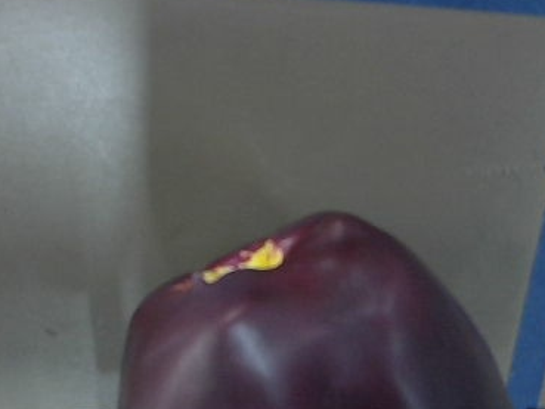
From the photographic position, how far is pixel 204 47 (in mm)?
141

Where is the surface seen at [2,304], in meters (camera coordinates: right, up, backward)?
(-0.061, -0.023, -0.153)

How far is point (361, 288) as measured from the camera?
0.489 ft

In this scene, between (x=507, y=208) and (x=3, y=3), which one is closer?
(x=3, y=3)

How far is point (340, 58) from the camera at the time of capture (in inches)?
5.73

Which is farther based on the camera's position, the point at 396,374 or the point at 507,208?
the point at 507,208

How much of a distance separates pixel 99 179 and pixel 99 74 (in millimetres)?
23

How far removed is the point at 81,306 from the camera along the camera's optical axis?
0.512 feet

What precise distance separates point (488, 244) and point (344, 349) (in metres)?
0.048

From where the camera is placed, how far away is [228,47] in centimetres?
14.1

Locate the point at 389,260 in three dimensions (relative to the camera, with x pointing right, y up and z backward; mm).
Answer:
(26, -13, -156)

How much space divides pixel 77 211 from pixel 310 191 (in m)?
0.052

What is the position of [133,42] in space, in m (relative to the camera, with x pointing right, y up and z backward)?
(-0.028, 0.033, -0.138)

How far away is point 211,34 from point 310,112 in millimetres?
27

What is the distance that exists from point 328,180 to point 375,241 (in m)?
0.018

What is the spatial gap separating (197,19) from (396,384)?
0.085m

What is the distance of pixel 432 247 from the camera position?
0.164 meters

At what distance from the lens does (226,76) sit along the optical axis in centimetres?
14.3

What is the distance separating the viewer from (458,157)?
15.7cm

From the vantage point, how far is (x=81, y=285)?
0.506ft

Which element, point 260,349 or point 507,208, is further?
point 507,208
